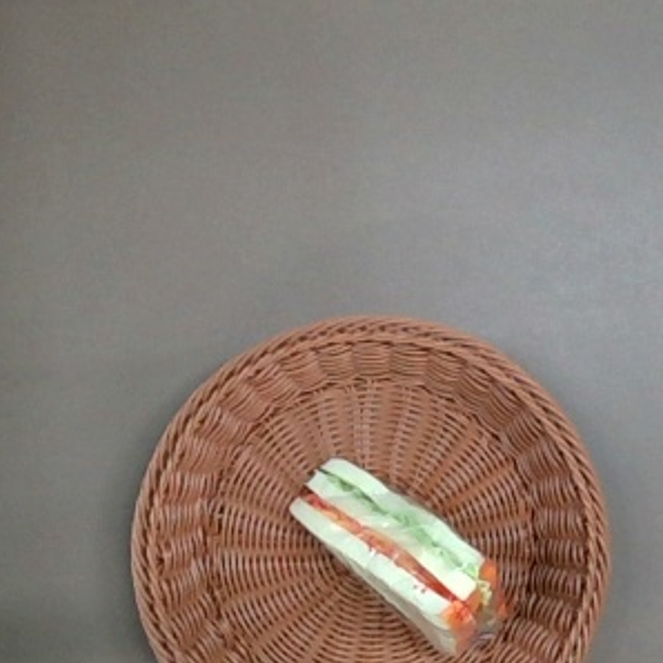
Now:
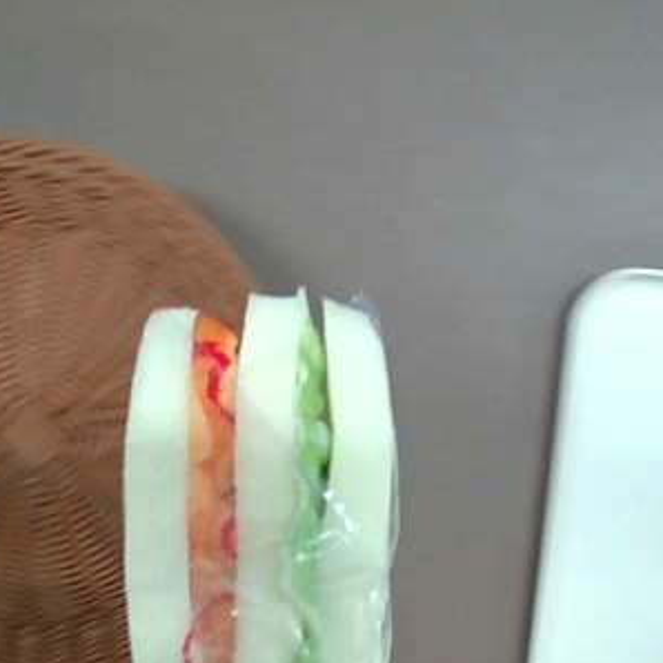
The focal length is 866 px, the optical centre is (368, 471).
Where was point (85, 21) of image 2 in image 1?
[382, 218]
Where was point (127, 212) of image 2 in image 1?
[453, 362]
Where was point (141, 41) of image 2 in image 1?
[426, 228]
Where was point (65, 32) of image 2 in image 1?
[367, 228]
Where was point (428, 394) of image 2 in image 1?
out of view
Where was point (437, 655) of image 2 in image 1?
out of view
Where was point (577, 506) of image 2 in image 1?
out of view
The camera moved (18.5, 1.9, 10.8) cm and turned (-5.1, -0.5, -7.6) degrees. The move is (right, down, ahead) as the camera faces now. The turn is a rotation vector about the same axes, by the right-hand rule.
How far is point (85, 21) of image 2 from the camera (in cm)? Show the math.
Same point in image 1: (382, 218)
Lens distortion: small
Corrected for the turn = (382, 218) rotated by (5.1, 0.5, 7.6) degrees = (430, 137)
Disparity in x = 430 − 85 = 345 px
Pixels from centre = 430 − 368 = 62 px
Depth = (focal length × move right − pixels from centre × move ahead) ÷ disparity = (866 × 18.5 − 62 × 10.8) ÷ 345 = (16021 − 669.6) ÷ 345 = 15351.4 ÷ 345 = 44.5 cm
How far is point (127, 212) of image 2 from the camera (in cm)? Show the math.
Same point in image 1: (453, 362)
Lens distortion: small
Corrected for the turn = (453, 362) rotated by (5.1, 0.5, 7.6) degrees = (481, 296)
Disparity in x = 481 − 127 = 354 px
Pixels from centre = 481 − 368 = 113 px
Depth = (focal length × move right − pixels from centre × move ahead) ÷ disparity = (866 × 18.5 − 113 × 10.8) ÷ 354 = (16021 − 1220.4) ÷ 354 = 14800.6 ÷ 354 = 41.8 cm
